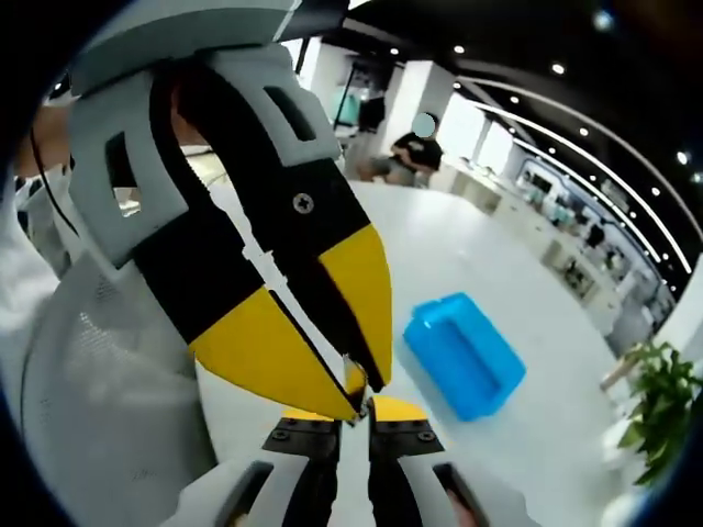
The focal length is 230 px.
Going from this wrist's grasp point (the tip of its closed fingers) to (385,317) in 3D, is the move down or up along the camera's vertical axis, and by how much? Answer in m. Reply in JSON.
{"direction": "up", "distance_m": 0.049}

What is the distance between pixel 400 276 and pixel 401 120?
3650 mm

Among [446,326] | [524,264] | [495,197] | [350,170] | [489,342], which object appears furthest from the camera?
[495,197]

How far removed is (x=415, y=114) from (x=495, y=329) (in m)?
3.57

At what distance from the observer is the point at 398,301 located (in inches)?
14.68

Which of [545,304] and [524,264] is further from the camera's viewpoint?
[524,264]

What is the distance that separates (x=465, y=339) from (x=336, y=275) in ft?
1.12

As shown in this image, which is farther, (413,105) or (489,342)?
(413,105)

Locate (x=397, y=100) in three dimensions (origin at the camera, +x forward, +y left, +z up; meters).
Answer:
(2.919, -0.704, 2.965)

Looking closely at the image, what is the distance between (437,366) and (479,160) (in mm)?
5614

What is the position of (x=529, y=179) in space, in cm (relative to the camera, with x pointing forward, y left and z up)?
(327.1, -344.7, 199.9)

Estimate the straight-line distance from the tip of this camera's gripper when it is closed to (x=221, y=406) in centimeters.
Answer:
16.7

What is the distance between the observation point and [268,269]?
35.3 centimetres

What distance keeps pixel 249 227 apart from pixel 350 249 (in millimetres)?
425

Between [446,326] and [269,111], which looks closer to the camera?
[269,111]

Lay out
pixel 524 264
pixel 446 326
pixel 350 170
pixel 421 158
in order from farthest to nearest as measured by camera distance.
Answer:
pixel 350 170 > pixel 421 158 > pixel 524 264 > pixel 446 326

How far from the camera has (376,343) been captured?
8.2 cm

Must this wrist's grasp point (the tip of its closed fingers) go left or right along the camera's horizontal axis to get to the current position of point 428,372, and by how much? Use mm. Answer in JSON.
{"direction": "right", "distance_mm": 95}

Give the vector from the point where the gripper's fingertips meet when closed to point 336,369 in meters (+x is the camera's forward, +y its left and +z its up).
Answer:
(0.133, 0.024, -0.041)

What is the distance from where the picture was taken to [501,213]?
83.39 inches

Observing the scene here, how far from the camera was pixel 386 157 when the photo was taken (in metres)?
1.98

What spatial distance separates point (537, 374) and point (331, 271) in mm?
471

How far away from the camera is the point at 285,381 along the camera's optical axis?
0.202 ft

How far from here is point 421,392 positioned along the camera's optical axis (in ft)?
0.85

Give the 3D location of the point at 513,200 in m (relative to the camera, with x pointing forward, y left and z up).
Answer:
(2.041, -1.779, 0.905)

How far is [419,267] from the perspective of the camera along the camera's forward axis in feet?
1.52

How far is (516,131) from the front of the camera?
357.7 centimetres
